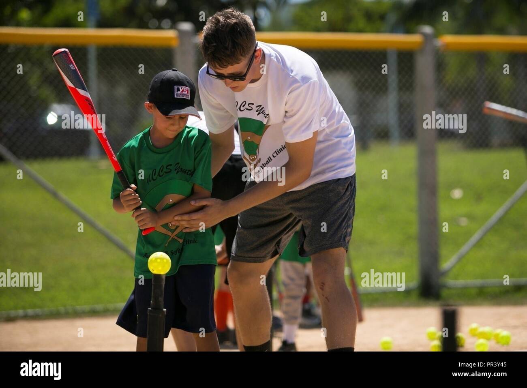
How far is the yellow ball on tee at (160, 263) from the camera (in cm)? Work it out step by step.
Edge pixels: (147, 263), (171, 263)
Actual size ≈ 9.3 cm
Size in the image = 171 − 147 = 24 px
Focal length ≈ 1290 px
Depth = focal length × actual size ÷ size in the image = 1290 × 9.3 ÷ 24 = 499.9 cm
